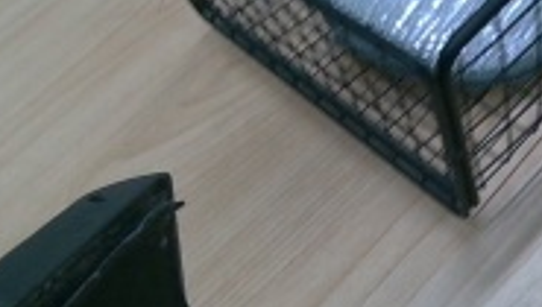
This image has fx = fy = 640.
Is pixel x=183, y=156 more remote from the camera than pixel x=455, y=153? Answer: Yes
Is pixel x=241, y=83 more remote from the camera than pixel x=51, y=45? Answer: No
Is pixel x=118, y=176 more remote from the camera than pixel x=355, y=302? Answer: Yes
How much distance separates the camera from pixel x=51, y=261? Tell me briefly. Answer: Close to 7.2 cm.
